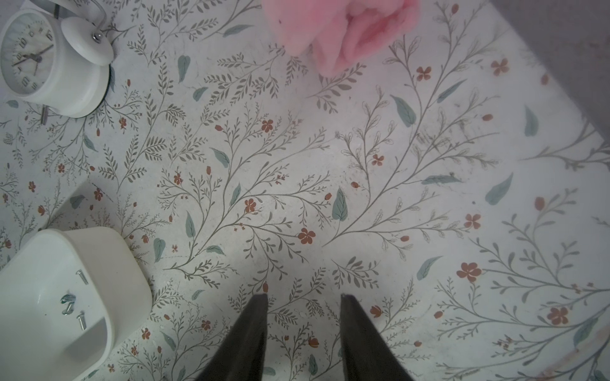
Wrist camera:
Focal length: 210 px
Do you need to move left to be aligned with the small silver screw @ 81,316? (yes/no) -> Yes
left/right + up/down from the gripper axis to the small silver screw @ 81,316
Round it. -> Left 34 centimetres and down 23 centimetres
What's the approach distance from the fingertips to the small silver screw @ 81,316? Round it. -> Approx. 15 centimetres
